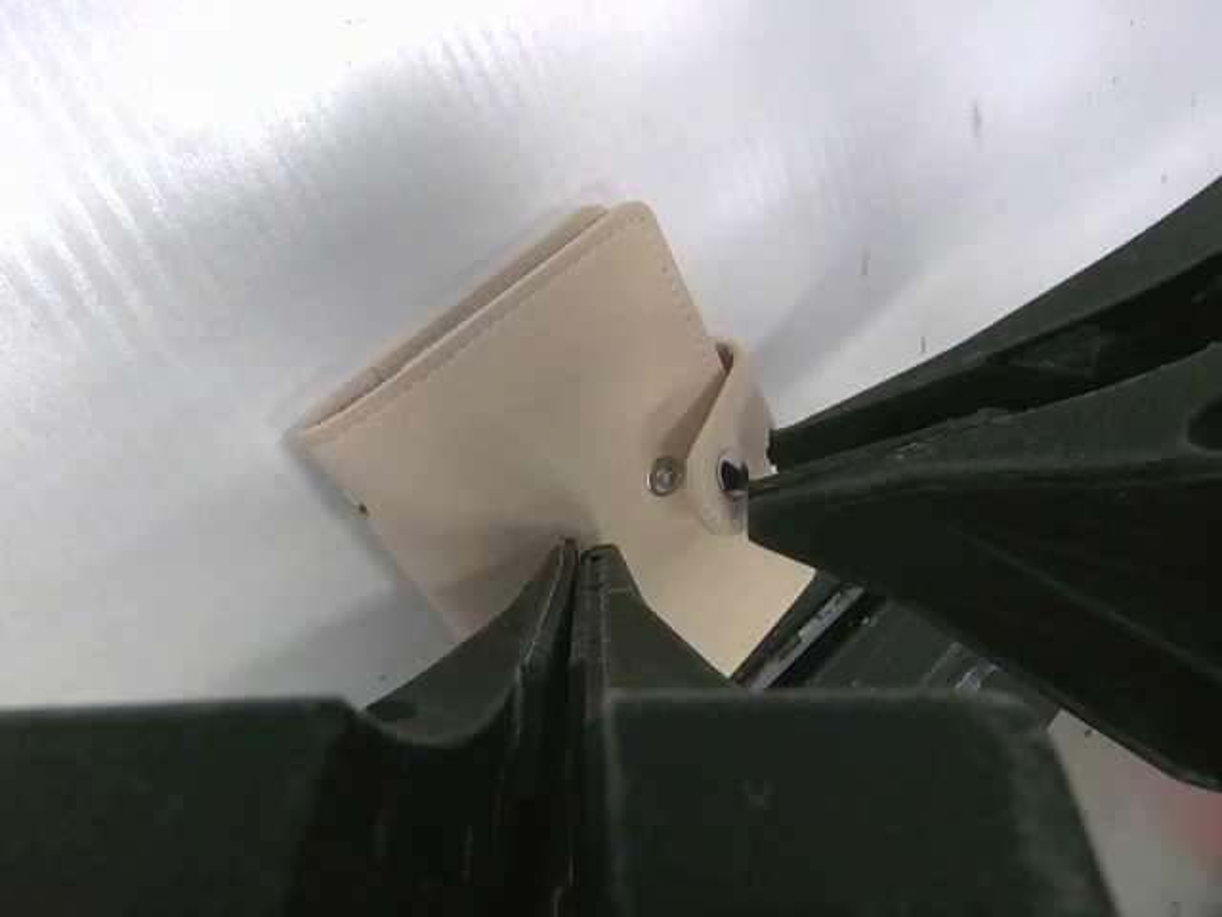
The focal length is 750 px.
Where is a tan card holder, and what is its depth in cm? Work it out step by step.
Pixel: (569, 405)
Opposite edges: (435, 603), (748, 372)
Apparent span = √((748 − 435)² + (603 − 372)²) = 389 px
Physical span ≈ 8.0 cm
Distance from the camera = focal length × physical span ÷ apparent span = 750 × 8.0 ÷ 389 = 15.4 cm
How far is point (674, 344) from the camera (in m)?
0.155
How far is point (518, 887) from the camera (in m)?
0.071
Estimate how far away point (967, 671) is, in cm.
26.9
